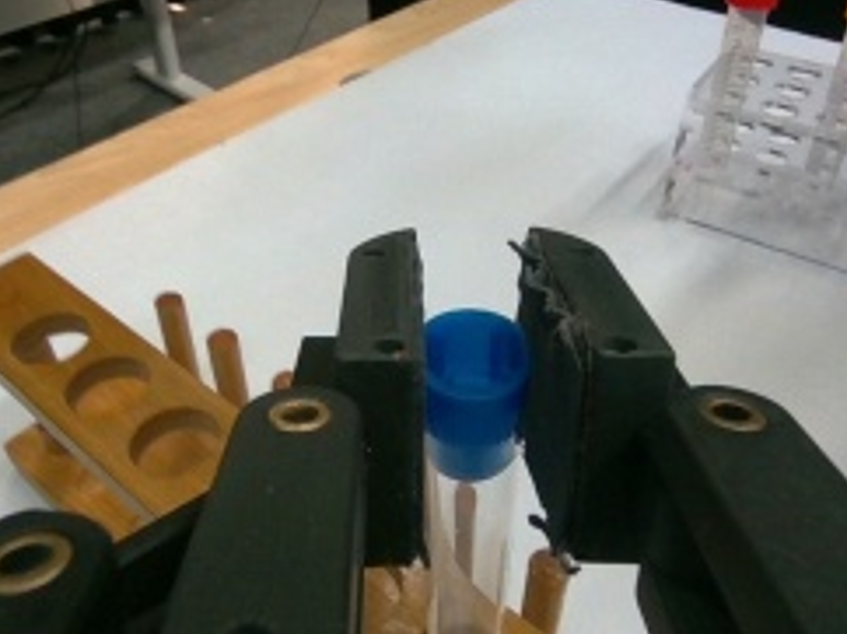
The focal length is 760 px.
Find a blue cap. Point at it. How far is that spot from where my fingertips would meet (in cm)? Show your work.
Where the fingertips would meet: at (463, 321), depth ≈ 11.4 cm
Blue cap: at (474, 338), depth ≈ 9.2 cm
Ahead = object depth − fingertip depth = 9.2 − 11.4 = -2.2 cm
Right of the fingertips ≈ 0.0 cm
Down from the fingertips ≈ 0.1 cm
Total distance = √(ahead² + right² + down²) = √((-2.2)² + 0.0² + 0.1²) = 2.2 cm
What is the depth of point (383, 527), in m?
0.081
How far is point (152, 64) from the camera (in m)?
1.954
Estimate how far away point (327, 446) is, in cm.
6.5
